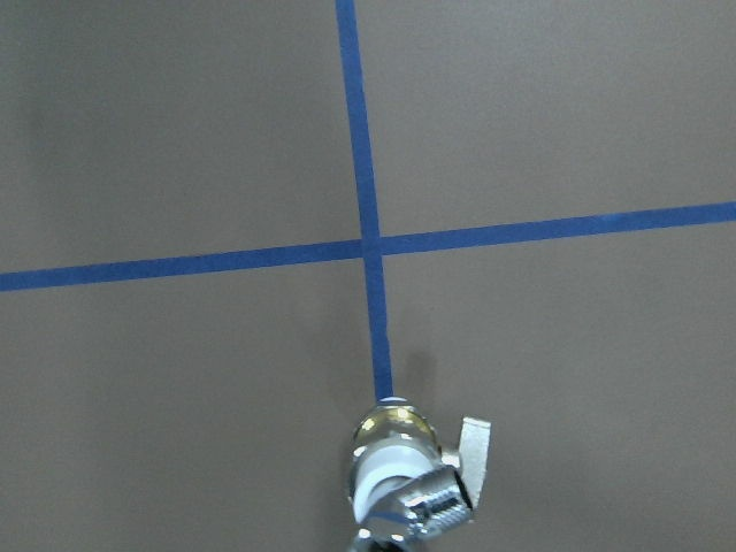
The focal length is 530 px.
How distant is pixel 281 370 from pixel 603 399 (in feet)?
0.57

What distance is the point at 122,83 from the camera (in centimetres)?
28.9

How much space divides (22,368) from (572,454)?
1.011 feet

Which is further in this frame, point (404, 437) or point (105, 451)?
point (105, 451)

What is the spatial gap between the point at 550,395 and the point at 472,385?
0.137 ft

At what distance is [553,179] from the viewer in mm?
280

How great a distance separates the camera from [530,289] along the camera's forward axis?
283 millimetres

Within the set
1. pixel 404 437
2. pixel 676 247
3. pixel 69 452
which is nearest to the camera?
pixel 404 437

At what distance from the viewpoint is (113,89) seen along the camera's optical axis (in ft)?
0.95

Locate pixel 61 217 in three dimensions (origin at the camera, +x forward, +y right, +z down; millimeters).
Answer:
(294, -170, -31)

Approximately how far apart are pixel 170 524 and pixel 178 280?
0.14m

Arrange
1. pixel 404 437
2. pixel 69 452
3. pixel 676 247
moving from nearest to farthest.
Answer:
pixel 404 437
pixel 676 247
pixel 69 452

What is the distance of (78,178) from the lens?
292 millimetres

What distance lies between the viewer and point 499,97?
0.28 meters

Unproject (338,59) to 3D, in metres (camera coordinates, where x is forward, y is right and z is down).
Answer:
(0.283, -0.016, -0.115)

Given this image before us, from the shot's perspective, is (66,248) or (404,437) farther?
(66,248)

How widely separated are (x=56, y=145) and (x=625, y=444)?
0.35 metres

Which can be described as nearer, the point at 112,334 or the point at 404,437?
the point at 404,437

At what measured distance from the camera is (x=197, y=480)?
29.6 cm

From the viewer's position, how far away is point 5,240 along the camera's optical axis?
0.970 feet

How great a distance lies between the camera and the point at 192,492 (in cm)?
29.6

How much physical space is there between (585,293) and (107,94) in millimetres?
280

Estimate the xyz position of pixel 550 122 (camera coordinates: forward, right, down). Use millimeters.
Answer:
(279, 96, -80)
